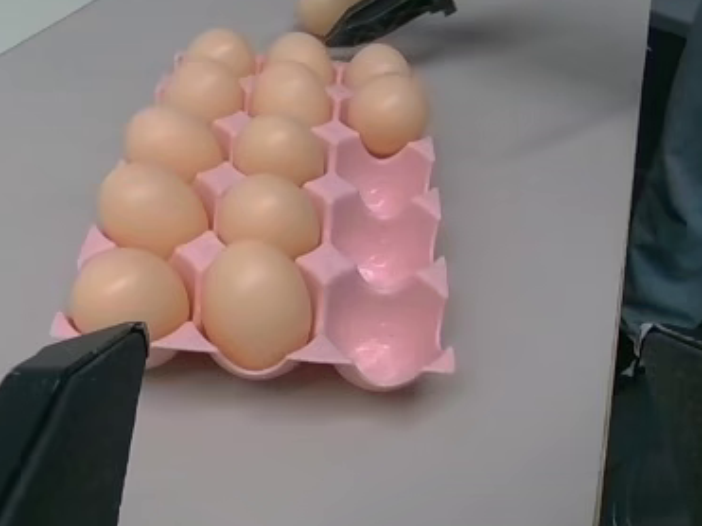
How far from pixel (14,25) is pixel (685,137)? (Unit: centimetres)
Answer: 86.0 centimetres
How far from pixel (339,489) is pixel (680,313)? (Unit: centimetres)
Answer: 108.1 centimetres
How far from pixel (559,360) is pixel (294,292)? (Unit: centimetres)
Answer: 10.6 centimetres
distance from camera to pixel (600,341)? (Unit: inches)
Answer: 11.5 inches
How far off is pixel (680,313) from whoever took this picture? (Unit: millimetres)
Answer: 1178 millimetres
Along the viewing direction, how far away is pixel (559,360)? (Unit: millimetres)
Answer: 283 millimetres
